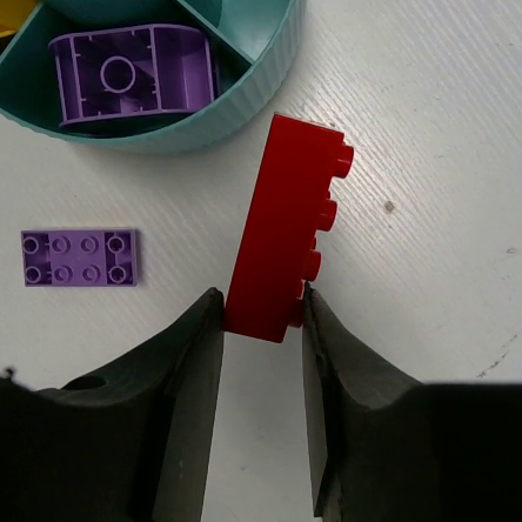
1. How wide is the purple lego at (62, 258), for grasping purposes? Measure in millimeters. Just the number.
31
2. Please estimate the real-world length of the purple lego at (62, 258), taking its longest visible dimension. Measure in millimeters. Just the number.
63
